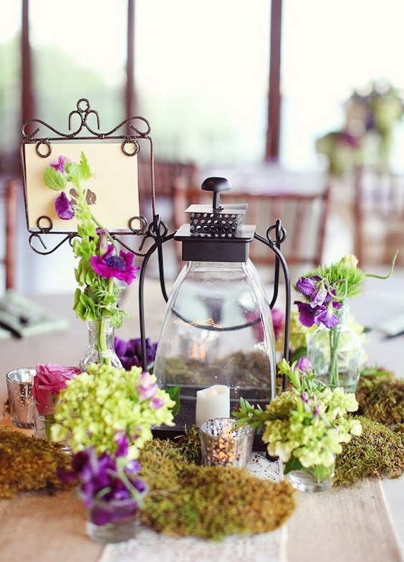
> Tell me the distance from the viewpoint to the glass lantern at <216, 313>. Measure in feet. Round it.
5 feet
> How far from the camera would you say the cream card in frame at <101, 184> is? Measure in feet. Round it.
5 feet
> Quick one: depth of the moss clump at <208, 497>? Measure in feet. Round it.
4 feet
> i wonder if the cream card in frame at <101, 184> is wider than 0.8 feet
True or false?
false
